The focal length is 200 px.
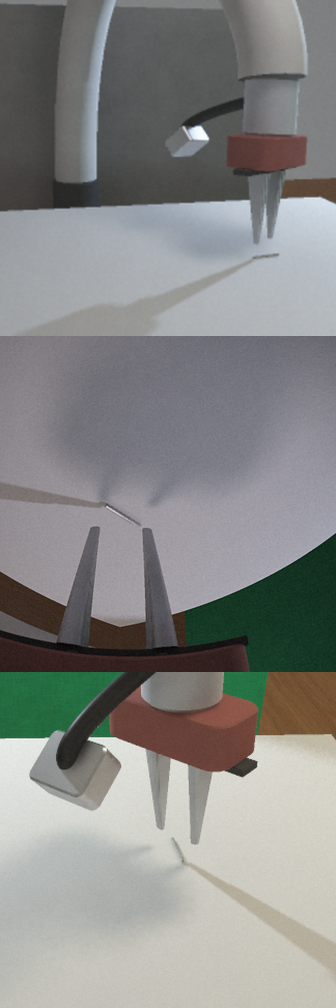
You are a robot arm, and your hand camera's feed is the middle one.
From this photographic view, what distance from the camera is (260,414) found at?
115 mm

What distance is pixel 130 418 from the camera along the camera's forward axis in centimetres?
11.0

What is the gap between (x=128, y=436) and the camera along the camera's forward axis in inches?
4.60

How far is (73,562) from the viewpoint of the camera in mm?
193

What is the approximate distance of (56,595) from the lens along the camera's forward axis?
24.8cm

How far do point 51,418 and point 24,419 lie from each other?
0.066ft

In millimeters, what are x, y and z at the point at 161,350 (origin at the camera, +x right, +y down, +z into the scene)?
(2, -82, 87)

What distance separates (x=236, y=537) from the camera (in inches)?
7.39

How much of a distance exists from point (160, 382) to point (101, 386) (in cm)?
3.3

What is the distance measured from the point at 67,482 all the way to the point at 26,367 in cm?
8.6

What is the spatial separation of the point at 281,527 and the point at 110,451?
7.05 inches

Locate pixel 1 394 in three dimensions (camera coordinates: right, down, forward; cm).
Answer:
(-10.0, -7.2, 8.2)

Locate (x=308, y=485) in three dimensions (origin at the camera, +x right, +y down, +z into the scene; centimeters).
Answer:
(13.2, -1.6, 15.7)

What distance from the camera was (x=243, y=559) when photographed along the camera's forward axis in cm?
21.4

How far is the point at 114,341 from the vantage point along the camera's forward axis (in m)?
0.080

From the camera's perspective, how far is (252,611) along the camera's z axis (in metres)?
0.477

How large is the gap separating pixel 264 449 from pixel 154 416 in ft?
0.265

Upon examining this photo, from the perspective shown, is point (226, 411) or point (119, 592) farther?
point (119, 592)

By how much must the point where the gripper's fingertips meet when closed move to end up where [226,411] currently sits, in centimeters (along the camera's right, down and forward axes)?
(7.1, -7.4, -2.6)

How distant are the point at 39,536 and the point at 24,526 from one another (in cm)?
1.8

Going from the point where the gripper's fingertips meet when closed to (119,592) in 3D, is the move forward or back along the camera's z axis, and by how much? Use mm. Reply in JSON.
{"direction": "forward", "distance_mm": 102}
